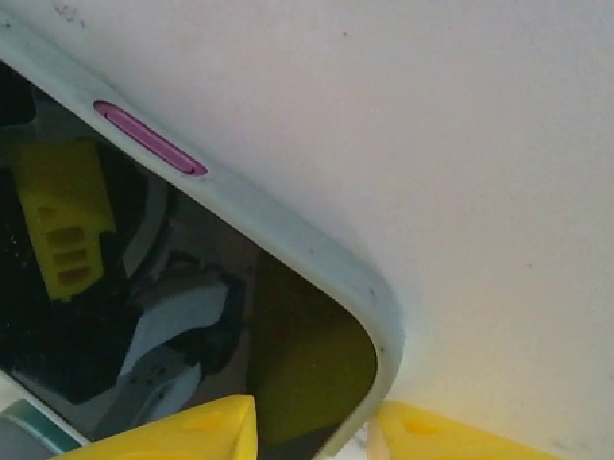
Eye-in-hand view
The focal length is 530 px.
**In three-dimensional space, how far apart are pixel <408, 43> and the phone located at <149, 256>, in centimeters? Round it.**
approximately 6 cm

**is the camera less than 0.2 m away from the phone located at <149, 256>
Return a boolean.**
true

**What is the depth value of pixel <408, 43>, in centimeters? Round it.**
approximately 7 cm

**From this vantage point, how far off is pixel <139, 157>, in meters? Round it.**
approximately 0.08 m

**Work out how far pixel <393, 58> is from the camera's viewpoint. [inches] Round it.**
approximately 3 in

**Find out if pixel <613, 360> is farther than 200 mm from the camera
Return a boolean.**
false

